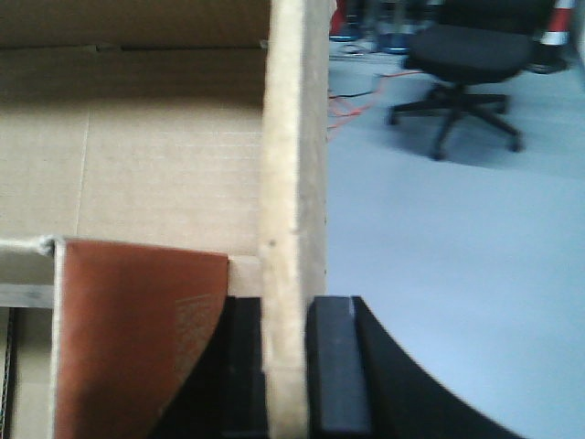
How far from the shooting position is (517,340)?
140.7 centimetres

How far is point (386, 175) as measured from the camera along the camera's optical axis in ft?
6.139

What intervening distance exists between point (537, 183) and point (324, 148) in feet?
6.162

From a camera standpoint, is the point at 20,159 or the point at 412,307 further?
the point at 412,307

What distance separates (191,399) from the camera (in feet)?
0.257

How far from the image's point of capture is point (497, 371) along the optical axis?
1.360 metres

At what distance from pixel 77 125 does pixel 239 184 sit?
117 mm

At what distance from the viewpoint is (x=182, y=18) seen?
268 mm

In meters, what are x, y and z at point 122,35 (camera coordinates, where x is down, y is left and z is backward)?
(-0.107, 0.107, -0.288)

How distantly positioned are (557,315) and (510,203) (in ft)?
1.451

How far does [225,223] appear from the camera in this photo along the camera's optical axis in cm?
27.8

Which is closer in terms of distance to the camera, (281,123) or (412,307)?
(281,123)

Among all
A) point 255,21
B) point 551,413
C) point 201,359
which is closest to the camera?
point 201,359

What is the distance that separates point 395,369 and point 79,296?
0.277 ft

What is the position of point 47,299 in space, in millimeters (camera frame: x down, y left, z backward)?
(44, 114, -214)

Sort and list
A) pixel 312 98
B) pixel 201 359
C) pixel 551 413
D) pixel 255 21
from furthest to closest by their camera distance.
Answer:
pixel 551 413 → pixel 255 21 → pixel 312 98 → pixel 201 359

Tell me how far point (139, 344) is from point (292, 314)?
0.083m

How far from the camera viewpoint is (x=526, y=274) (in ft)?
5.013

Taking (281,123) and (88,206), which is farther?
(88,206)

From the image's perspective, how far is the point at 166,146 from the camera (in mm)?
283

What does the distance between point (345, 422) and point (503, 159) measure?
1976mm

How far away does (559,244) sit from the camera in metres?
1.592

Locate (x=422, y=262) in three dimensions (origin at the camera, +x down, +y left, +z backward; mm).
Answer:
(202, -453, -1585)
